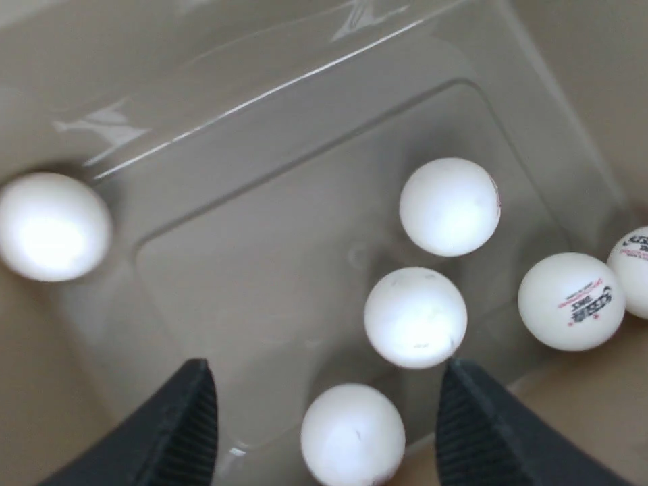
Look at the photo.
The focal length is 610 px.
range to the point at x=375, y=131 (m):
0.271
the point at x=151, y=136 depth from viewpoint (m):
0.253
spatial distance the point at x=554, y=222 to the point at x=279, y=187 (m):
0.125
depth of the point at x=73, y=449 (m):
0.202
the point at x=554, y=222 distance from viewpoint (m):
0.278
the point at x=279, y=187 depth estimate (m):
0.261
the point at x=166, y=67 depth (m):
0.221
